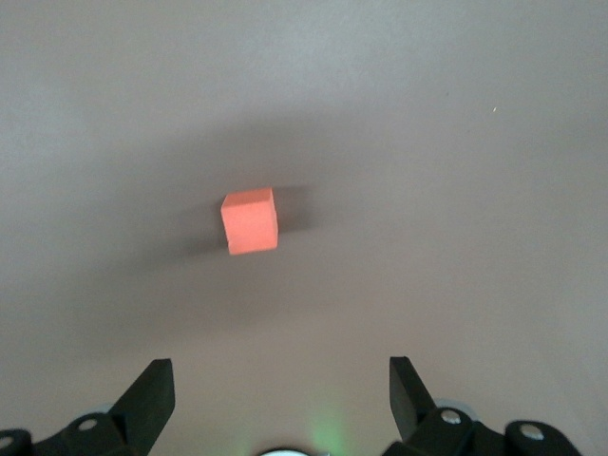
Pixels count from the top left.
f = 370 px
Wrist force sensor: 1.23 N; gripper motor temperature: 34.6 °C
How far into the scene is the orange block at pixel 251,220, counting from the camera? Round it. Write numbers in words.
forty-four centimetres
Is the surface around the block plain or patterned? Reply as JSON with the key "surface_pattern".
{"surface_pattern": "plain"}
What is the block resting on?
A plain grey surface
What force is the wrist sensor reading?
The wrist force sensor reads 1.23 N.
Which has the lower depth value, the spot at 340,382 or the spot at 420,258?
the spot at 420,258
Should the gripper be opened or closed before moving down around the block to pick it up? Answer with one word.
Opened
